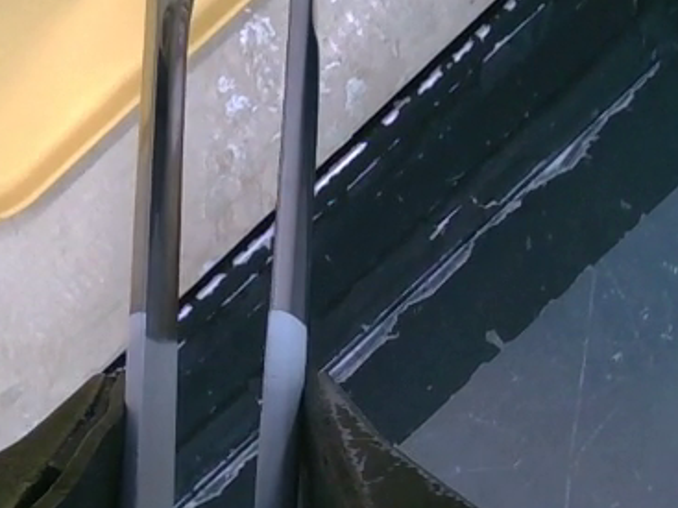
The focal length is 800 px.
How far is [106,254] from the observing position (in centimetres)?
27.5

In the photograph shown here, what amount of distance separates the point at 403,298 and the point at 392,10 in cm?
10.9

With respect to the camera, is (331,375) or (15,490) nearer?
(15,490)

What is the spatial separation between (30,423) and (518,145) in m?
0.215

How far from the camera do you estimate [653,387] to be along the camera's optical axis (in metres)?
0.379

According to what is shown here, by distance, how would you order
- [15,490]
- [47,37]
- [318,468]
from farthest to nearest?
[47,37] → [318,468] → [15,490]

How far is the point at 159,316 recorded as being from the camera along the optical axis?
13.4 cm

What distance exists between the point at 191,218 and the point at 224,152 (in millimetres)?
27

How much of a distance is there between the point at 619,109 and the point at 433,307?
4.23 inches

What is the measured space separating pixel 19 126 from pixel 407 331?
0.166 metres

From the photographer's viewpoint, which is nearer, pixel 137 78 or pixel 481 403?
pixel 137 78

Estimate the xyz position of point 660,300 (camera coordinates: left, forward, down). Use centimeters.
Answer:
(-14.0, 36.4, 2.0)

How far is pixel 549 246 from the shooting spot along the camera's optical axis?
335mm

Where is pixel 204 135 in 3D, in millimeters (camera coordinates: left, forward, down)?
(48, 276, -41)

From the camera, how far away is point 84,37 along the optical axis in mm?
250

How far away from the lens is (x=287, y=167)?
0.494ft

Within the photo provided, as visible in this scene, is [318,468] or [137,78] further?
[137,78]

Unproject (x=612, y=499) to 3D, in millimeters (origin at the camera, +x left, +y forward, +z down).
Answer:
(-129, 393, 117)

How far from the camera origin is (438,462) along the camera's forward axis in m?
0.349

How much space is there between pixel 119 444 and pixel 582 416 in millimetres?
293

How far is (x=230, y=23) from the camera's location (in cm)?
26.7

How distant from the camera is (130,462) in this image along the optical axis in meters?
0.120

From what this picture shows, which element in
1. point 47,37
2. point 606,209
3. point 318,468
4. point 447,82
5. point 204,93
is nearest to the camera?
point 318,468
